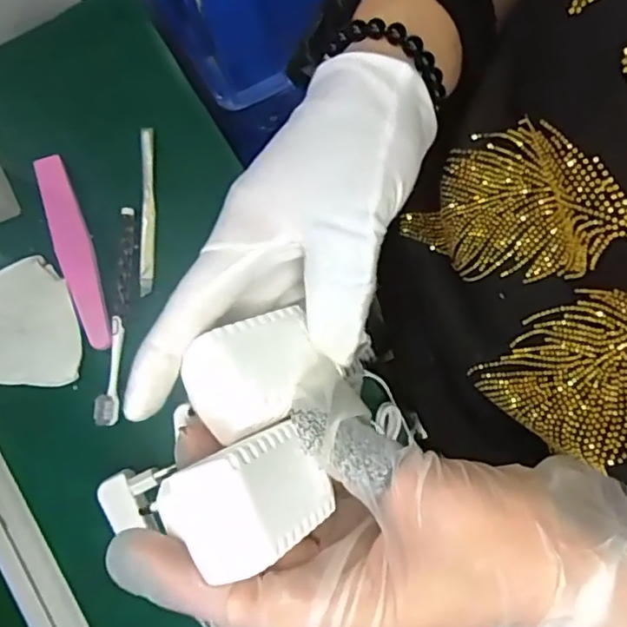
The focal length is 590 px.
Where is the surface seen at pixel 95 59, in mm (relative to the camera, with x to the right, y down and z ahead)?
(-205, -239, 558)

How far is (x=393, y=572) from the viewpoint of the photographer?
19.5 cm

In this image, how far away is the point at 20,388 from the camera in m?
0.481

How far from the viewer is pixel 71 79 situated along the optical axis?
556 millimetres

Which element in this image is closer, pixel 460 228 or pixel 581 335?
pixel 581 335

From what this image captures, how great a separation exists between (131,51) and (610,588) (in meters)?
0.574

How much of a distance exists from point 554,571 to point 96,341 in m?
0.403

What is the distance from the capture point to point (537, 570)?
0.632ft

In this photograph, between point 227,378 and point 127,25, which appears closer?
point 227,378

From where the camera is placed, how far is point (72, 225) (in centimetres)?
51.2

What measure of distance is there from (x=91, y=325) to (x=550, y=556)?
0.406m

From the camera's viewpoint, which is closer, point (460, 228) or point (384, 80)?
point (384, 80)

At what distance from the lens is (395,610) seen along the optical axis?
0.627 ft

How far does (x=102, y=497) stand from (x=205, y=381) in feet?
0.943

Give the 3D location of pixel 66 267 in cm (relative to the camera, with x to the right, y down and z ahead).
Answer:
(-20.9, -3.9, 50.1)

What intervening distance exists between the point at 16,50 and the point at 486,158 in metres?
0.487

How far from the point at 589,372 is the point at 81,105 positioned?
0.513 m

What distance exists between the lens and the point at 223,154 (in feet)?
1.820

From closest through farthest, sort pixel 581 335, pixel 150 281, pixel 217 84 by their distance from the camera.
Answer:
1. pixel 581 335
2. pixel 150 281
3. pixel 217 84

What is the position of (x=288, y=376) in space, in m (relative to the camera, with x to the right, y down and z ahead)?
(-0.009, 0.024, 0.222)

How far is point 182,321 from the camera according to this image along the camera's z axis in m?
0.217

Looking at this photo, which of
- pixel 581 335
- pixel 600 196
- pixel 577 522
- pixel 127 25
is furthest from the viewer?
pixel 127 25

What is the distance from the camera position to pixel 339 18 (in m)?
0.280
